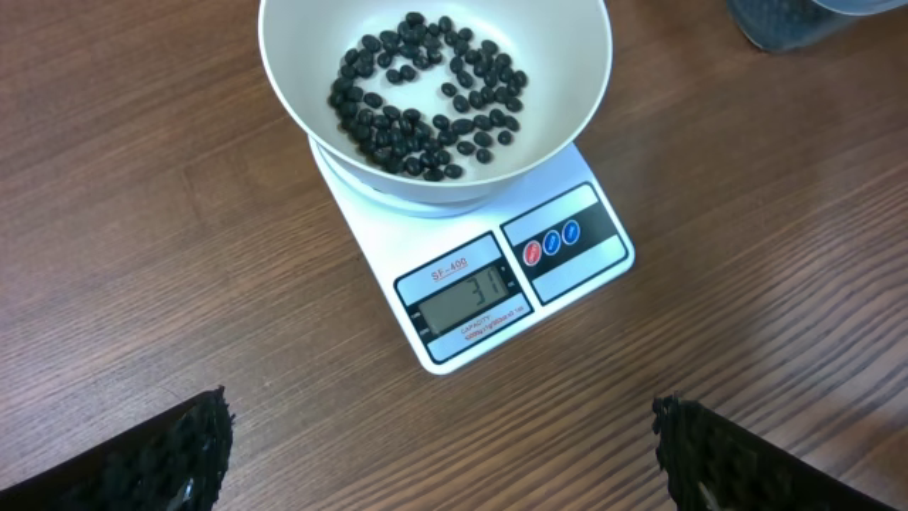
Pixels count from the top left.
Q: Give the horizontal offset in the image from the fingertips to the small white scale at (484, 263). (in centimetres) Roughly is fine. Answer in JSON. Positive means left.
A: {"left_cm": -2}
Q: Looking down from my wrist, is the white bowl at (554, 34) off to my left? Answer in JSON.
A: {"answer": false}
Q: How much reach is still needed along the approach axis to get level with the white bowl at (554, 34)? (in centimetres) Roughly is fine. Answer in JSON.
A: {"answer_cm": 22}
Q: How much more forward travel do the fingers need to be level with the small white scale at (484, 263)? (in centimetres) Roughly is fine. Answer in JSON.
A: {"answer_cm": 18}
